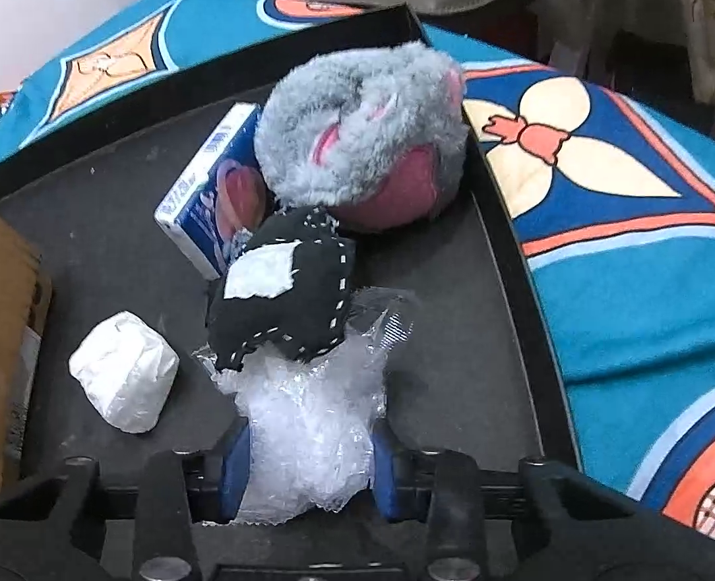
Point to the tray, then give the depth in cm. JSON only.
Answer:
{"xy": [442, 296], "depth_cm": 20.2}

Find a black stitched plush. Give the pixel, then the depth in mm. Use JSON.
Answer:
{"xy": [291, 286], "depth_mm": 138}

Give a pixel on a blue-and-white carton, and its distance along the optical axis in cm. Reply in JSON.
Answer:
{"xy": [212, 190], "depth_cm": 19.8}

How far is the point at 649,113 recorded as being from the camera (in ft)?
0.763

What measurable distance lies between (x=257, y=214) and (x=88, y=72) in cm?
38.8

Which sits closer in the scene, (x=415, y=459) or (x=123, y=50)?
(x=415, y=459)

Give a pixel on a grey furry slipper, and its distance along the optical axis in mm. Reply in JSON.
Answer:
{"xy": [363, 138], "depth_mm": 176}

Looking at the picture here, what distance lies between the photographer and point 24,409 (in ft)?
0.679

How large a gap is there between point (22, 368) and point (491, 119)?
0.279 m

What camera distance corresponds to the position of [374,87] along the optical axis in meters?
0.182

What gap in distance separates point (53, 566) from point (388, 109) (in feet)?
0.564

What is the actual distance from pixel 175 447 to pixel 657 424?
0.636ft

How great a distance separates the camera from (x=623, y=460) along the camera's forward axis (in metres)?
0.155

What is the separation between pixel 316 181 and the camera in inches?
7.34

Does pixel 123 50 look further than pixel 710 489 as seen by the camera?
Yes

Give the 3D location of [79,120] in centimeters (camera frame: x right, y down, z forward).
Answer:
(-20.0, -12.8, 30.4)

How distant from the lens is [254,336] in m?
0.137

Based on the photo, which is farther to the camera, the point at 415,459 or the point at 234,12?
the point at 234,12

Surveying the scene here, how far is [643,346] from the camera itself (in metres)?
0.169

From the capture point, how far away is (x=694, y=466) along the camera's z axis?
0.145m

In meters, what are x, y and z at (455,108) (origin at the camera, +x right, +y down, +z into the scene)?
(0.042, -0.075, 0.192)

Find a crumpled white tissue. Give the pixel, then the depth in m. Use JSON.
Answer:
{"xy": [126, 380], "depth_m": 0.182}

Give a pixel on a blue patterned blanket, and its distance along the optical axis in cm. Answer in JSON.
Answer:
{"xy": [660, 243], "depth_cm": 19.1}
